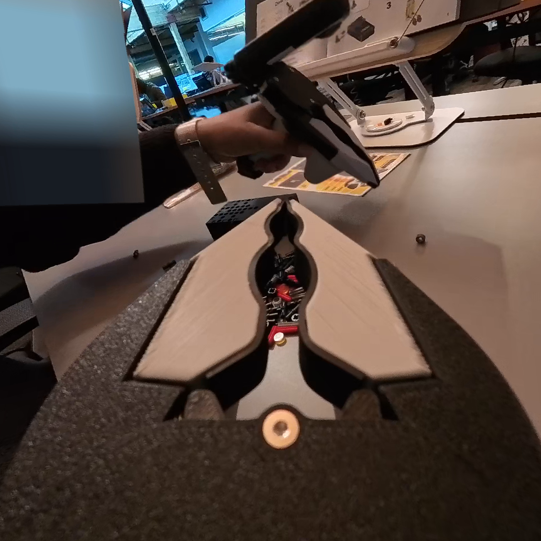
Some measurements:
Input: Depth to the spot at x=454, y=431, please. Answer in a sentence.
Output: Relative to the camera, the spot at x=454, y=431 sits at a depth of 58 mm.
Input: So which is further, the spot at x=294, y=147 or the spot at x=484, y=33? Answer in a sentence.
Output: From the camera's viewpoint, the farther of the spot at x=294, y=147 and the spot at x=484, y=33 is the spot at x=484, y=33.
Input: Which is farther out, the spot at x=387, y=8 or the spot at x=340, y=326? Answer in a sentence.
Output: Ranking the spot at x=387, y=8 and the spot at x=340, y=326 by depth, the farther comes out as the spot at x=387, y=8.
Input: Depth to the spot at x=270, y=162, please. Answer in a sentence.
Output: Measured from the camera, the spot at x=270, y=162 is 336 mm away.
